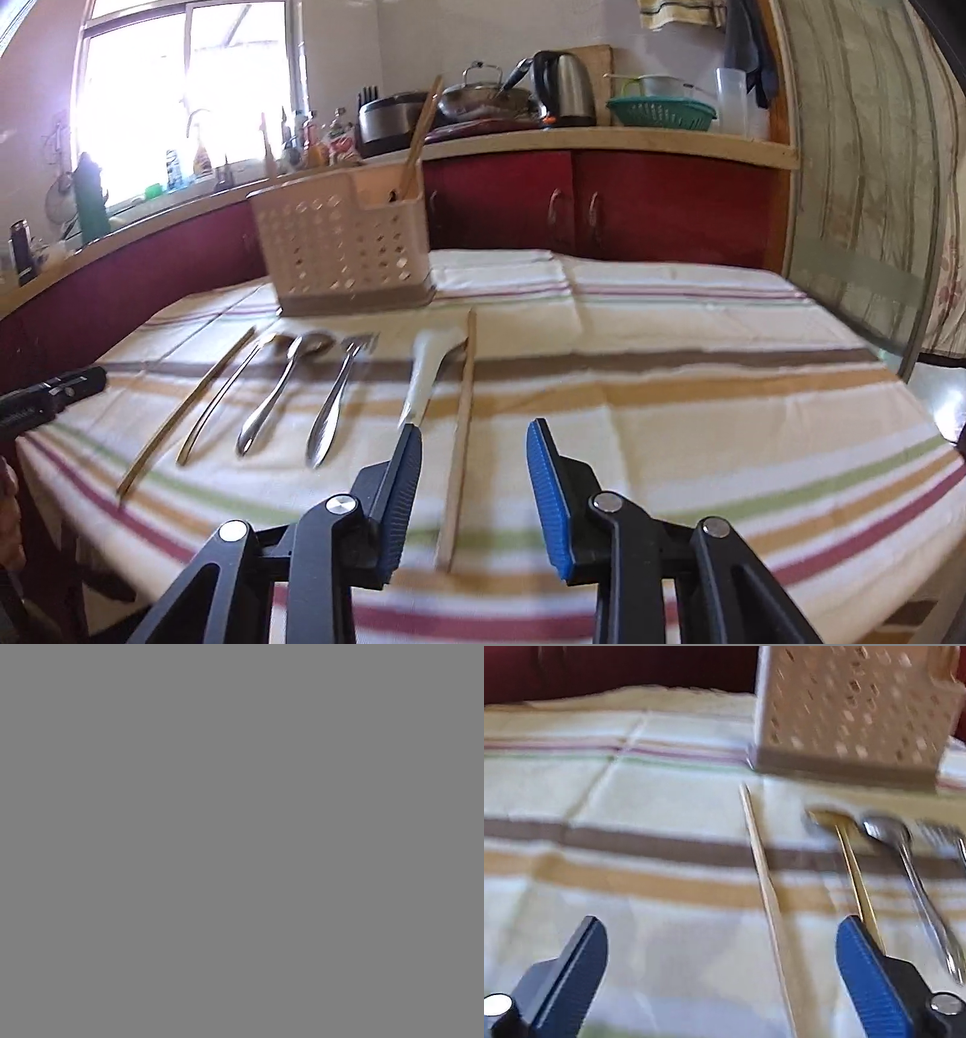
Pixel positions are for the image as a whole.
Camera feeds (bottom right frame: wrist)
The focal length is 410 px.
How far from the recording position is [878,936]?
204mm

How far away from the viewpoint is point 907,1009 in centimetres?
7.4

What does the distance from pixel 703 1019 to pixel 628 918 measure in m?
0.068

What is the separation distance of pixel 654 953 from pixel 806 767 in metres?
0.219

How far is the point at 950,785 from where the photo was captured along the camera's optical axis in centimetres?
37.2

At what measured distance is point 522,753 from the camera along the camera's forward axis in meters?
0.351

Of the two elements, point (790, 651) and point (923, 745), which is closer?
point (790, 651)

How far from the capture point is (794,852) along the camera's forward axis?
0.855 feet

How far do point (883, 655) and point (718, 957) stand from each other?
0.252 metres

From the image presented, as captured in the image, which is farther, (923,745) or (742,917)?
(923,745)

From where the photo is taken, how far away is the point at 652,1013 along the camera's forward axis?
162mm

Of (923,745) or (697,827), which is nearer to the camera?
(697,827)

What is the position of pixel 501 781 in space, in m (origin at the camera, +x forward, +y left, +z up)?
(0.305, 0.190, 0.049)

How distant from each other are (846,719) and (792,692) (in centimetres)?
5.1

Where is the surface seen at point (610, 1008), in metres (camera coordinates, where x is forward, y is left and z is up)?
(0.161, 0.049, -0.072)

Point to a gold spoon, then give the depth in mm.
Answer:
(846, 857), 256 mm

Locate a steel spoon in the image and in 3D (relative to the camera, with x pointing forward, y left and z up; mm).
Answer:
(911, 887), at (240, -119, -30)

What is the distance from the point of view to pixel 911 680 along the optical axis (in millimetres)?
287

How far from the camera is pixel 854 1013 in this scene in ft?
0.548
